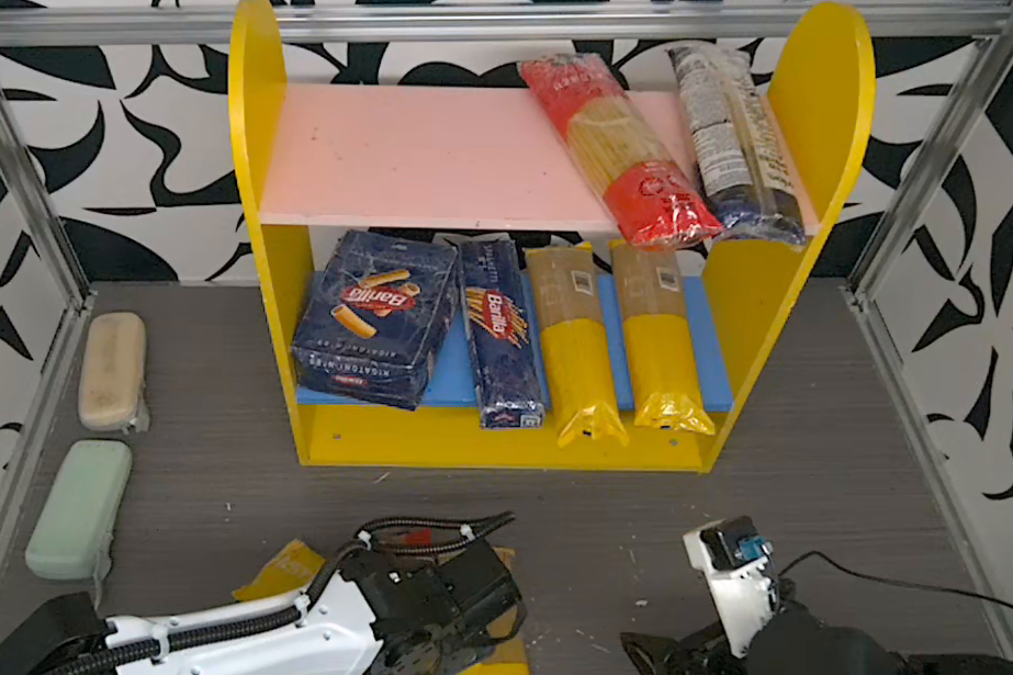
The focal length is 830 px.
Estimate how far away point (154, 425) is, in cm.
106.3
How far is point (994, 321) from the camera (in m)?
0.991
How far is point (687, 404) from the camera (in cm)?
88.0
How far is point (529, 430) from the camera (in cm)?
88.2
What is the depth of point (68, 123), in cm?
106.3
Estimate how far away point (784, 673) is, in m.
0.483
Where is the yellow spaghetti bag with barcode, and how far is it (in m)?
(663, 342), 0.949 m
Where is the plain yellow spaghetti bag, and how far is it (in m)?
(561, 277), 1.007 m
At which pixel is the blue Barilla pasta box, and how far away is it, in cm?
(370, 303), 92.6 cm
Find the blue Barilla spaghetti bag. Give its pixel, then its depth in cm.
(506, 353), 91.6 cm
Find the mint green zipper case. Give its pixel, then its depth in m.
(71, 539), 0.930 m
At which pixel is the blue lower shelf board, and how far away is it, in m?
(698, 300), 1.009 m
